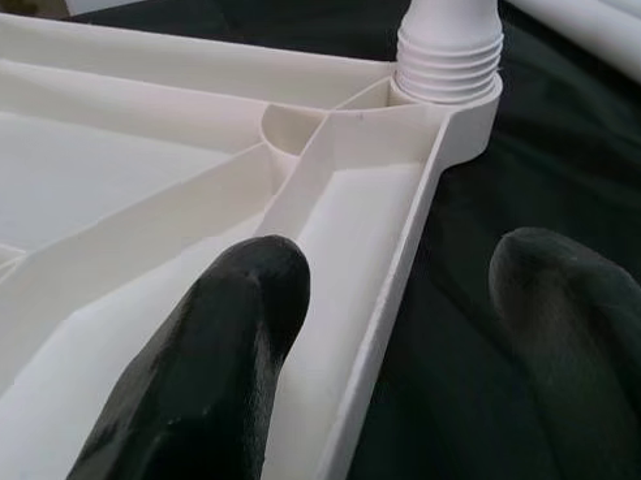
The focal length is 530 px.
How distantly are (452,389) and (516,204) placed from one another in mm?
95

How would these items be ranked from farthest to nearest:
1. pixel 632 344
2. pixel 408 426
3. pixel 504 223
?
pixel 504 223
pixel 408 426
pixel 632 344

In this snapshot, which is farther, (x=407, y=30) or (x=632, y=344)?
(x=407, y=30)

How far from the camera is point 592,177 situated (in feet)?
0.762

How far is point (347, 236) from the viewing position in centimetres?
20.4

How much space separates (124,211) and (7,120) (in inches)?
6.07

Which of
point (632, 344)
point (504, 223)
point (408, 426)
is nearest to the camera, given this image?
point (632, 344)

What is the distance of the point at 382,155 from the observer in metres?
0.229

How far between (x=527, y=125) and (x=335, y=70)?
0.333ft

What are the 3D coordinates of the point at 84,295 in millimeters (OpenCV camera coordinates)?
(-82, 19, 190)

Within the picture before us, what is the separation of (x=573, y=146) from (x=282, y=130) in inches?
5.52

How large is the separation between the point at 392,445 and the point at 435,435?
0.013 m

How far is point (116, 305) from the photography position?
7.53 inches

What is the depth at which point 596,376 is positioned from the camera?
0.065 m

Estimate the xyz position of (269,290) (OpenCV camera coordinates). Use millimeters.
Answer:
(-8, 8, 82)

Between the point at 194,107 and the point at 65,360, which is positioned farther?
the point at 194,107

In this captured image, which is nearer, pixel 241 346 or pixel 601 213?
pixel 241 346

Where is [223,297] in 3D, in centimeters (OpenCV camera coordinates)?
(-1.3, 0.8, 7.4)

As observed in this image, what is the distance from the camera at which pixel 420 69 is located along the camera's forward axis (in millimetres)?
213

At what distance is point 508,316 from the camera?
0.320ft

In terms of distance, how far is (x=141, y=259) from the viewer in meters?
0.199

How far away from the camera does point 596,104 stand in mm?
272
